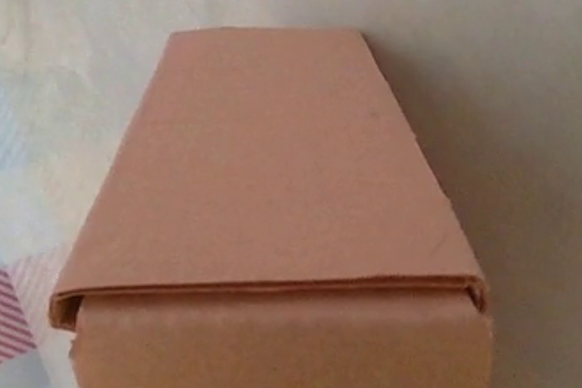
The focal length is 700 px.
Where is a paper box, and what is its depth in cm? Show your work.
Position in the image: (270, 295)
Edges: (73, 350), (489, 350)
Apparent span = 489 - 73 = 416 px
Real span ≈ 3.8 cm
Distance = focal length × real span / apparent span = 700 × 3.8 / 416 = 6.4 cm
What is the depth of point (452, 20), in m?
0.129
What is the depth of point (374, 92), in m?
0.109
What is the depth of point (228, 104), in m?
0.106
